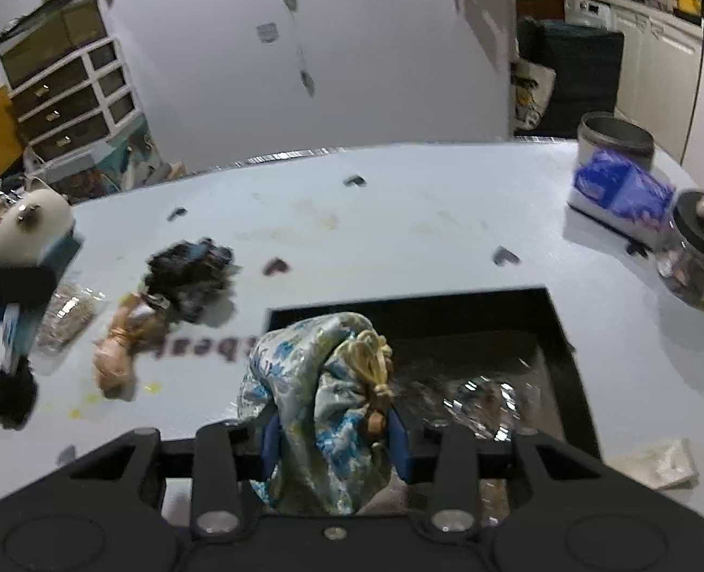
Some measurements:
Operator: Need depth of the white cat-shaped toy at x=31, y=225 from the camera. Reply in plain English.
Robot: Somewhere near 50.3 cm.
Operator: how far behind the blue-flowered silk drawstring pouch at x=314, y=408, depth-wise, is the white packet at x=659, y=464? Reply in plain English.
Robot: The white packet at x=659, y=464 is farther by 8.7 cm.
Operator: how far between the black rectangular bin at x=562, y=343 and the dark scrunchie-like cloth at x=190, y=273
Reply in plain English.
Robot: Roughly 32.9 cm in a straight line.
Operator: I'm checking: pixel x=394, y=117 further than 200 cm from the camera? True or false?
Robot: False
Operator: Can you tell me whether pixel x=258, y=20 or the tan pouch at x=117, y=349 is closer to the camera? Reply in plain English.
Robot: Closer: the tan pouch at x=117, y=349
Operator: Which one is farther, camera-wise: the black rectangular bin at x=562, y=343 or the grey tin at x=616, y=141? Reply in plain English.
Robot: The grey tin, I'd say.
